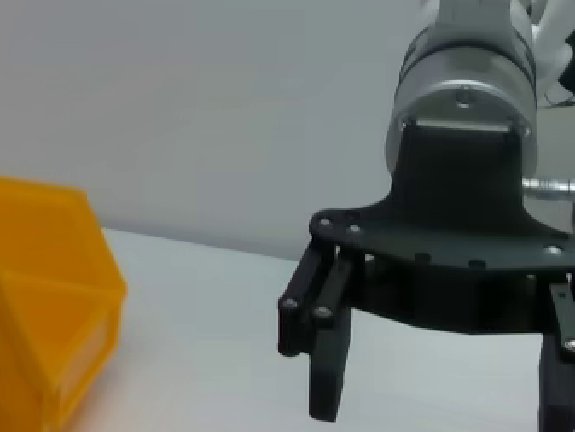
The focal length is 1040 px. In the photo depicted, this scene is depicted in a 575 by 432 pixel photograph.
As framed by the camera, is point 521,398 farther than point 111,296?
Yes

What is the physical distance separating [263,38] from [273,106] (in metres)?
0.060

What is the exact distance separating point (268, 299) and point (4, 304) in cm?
34.2

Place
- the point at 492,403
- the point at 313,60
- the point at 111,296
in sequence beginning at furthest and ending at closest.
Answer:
the point at 313,60 → the point at 492,403 → the point at 111,296

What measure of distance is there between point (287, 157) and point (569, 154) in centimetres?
173.7

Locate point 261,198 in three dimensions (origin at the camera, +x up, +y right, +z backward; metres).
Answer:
(0.015, -0.023, -0.927)

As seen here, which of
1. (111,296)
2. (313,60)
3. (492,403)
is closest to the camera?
(111,296)

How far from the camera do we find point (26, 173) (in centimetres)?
94.4

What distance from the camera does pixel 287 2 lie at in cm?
86.9

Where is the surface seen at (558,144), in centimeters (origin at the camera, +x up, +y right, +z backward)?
(17.2, 63.4, -253.1)

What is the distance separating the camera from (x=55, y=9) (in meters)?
0.893

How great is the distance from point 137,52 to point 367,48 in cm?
19.9

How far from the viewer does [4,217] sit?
63.0cm

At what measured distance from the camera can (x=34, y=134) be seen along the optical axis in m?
0.931

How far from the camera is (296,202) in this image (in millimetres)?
925

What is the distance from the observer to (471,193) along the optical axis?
0.383 metres

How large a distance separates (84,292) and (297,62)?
337 millimetres

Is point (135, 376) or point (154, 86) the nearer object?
point (135, 376)

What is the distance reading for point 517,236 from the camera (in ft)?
1.251

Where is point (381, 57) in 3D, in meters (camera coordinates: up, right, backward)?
(0.133, 0.078, -0.876)

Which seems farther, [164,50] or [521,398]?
[164,50]

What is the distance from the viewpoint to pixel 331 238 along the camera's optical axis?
1.256ft

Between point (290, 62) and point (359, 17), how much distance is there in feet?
0.223
